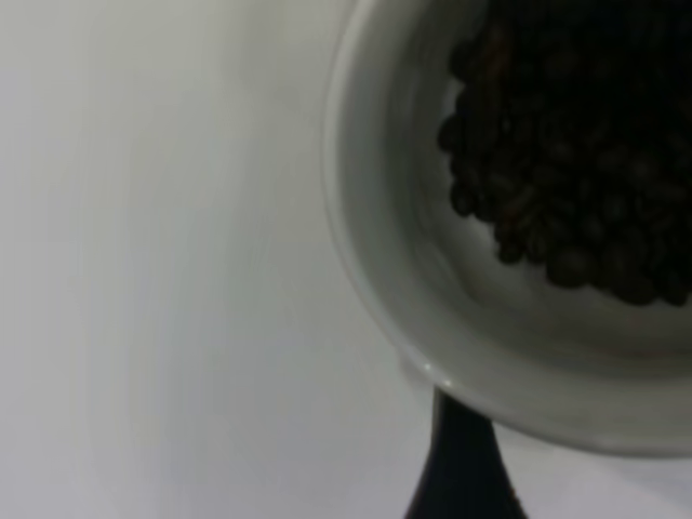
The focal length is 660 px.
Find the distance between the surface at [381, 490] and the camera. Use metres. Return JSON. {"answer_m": 0.199}
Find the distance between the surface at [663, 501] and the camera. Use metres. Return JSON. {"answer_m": 0.167}
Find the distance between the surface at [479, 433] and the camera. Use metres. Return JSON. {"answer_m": 0.102}
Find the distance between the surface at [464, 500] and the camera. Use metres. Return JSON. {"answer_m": 0.085}
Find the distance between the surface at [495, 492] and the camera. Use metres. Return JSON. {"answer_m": 0.086}
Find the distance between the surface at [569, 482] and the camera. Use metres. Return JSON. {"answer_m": 0.177}
